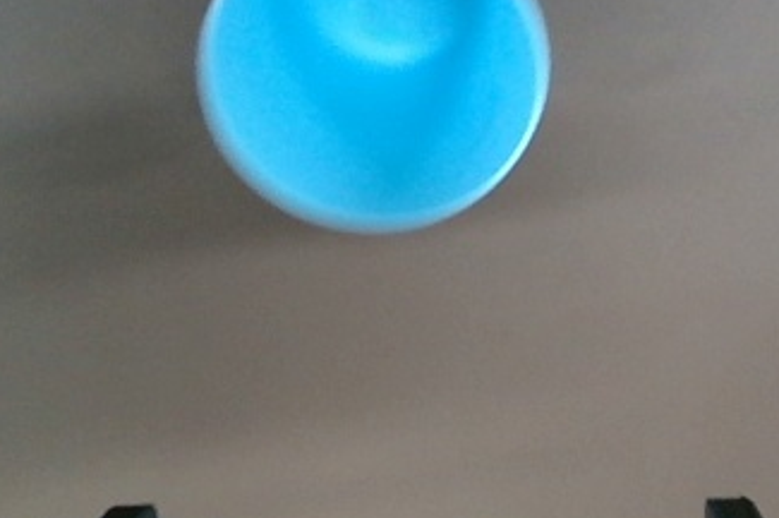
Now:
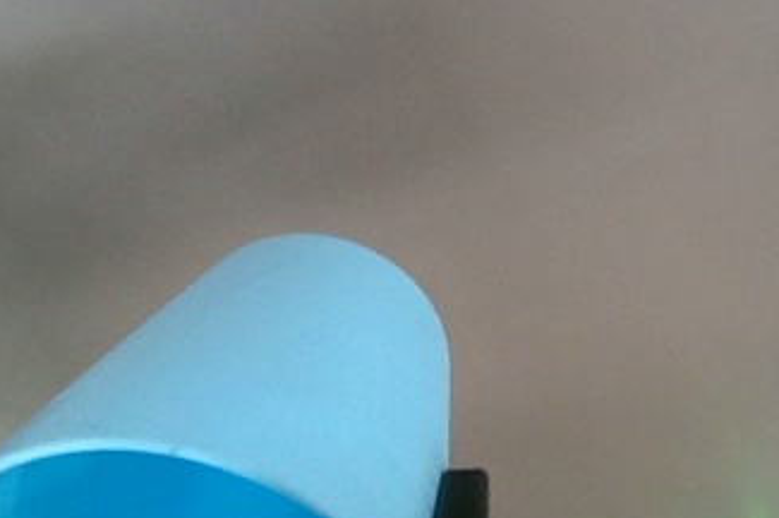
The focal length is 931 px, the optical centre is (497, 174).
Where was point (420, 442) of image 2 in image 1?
moved
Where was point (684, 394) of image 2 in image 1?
out of view
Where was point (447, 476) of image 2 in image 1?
on the gripper
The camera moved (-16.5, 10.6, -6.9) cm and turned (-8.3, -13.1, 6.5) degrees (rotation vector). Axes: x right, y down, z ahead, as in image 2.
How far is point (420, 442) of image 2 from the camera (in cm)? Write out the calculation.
Match in image 1: it moved, so can't triangulate
Depth ≈ 14.7 cm
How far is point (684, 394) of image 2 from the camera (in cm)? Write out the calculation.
Match in image 1: out of view, so can't triangulate
Depth ≈ 58.2 cm
